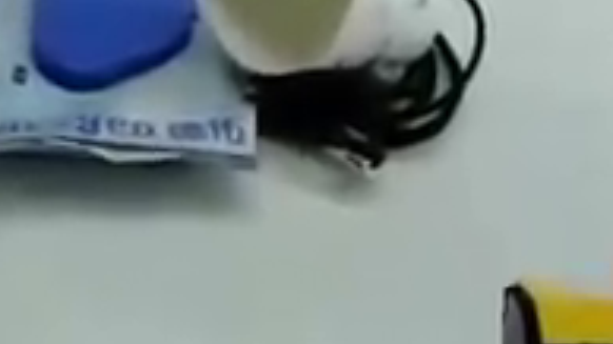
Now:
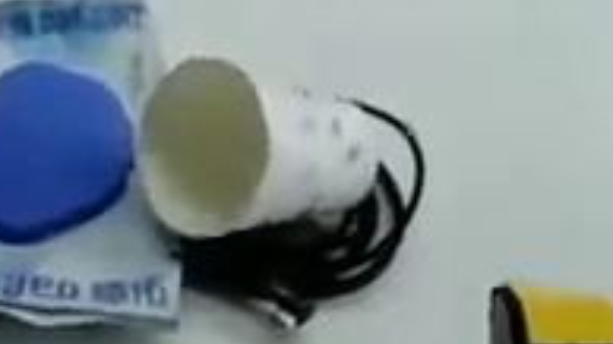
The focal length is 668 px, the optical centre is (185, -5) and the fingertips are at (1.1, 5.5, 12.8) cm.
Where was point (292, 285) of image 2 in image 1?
[366, 129]
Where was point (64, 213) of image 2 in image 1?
[130, 60]
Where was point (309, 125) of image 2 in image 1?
out of view
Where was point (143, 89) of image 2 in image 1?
out of view
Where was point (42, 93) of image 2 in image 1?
out of view
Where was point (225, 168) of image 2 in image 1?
[306, 5]
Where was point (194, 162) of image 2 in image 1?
[270, 1]
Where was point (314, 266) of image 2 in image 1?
[381, 115]
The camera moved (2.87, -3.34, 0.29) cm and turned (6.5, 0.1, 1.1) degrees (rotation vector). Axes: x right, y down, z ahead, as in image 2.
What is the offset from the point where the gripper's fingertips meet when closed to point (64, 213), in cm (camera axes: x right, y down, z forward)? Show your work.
In image 1: (130, 60)
Lens distortion: too large to triangulate
Depth by eye ~ 26.5 cm
Right of the camera ~ -5.0 cm
Down from the camera ~ 9.1 cm
From the fingertips = (right, down, depth) - fingertips = (-5.0, 9.1, 26.5) - (1.1, 5.5, 12.8) = (-6.1, 3.6, 13.7) cm
Would closing now pinch that exact spot? no
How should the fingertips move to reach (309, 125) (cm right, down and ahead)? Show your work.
In image 1: out of view, so can't triangulate
Depth by eye ~ 24.0 cm
Right of the camera ~ 4.6 cm
Down from the camera ~ 4.8 cm
From the fingertips = (right, down, depth) - fingertips = (4.6, 4.8, 24.0) - (1.1, 5.5, 12.8) = (3.5, -0.7, 11.2) cm
Would closing now pinch that exact spot? no
